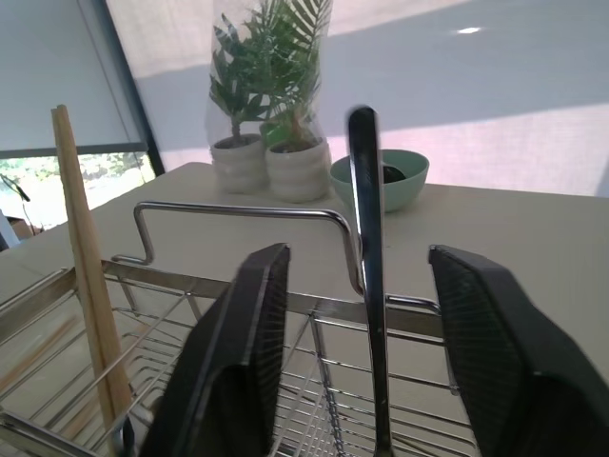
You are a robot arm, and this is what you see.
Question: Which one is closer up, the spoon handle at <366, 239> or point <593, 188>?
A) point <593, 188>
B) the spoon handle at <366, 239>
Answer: B) the spoon handle at <366, 239>

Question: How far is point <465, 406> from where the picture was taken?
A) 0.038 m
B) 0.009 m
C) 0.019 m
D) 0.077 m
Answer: D) 0.077 m

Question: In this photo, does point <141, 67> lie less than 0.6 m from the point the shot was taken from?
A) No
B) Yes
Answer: A) No

